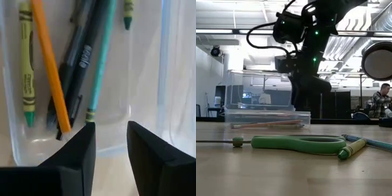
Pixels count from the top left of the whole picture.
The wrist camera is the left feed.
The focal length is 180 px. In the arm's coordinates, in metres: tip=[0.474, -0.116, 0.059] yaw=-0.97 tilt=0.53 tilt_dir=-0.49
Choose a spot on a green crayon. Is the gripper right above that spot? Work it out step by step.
Green crayon: pixel (26, 71)
Going straight down, the gripper lands at: (77, 112)
Error right in the image: about -0.042 m
Error up in the image: about 0.035 m
Image right, in the arm's axes = (cos(yaw), sin(yaw)) = (cos(-0.97), sin(-0.97)) = (0.565, -0.825)
Image up, in the arm's axes = (-sin(yaw), cos(yaw)) = (0.825, 0.565)
Move = error right * image right + error up * image up = -0.042 * (0.565, -0.825) + 0.035 * (0.825, 0.565) = (0.005, 0.054) m
Target = tip + move = (0.474, -0.116) + (0.005, 0.054) = (0.479, -0.062) m
Distance to move = sqrt(0.005^2 + 0.054^2) = 0.054 m
Lined up (within 0.02 m)? 0.054 >= 0.02, so no
